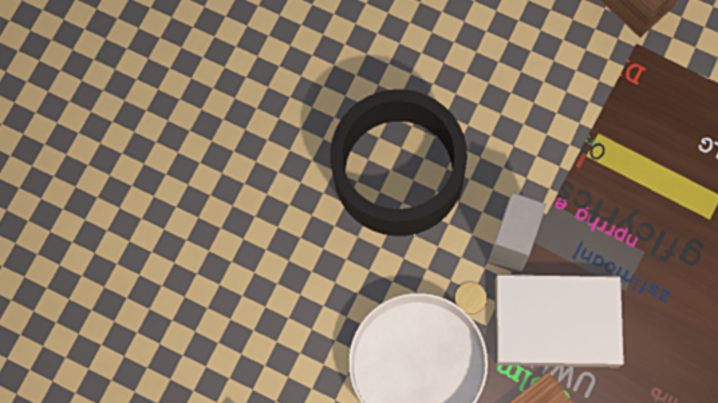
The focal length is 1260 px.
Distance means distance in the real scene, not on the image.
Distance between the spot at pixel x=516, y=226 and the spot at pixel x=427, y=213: 2.5 inches
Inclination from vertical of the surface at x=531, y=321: 90°
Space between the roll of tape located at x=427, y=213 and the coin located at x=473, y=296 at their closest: 1.8 inches
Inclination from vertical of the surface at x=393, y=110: 0°
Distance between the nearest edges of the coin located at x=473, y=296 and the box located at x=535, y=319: 0.2 inches
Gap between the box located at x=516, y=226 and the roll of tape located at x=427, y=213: 1.3 inches
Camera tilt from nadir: 14°
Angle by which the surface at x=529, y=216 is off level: 0°
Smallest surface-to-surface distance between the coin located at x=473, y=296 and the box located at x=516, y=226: 0.6 inches
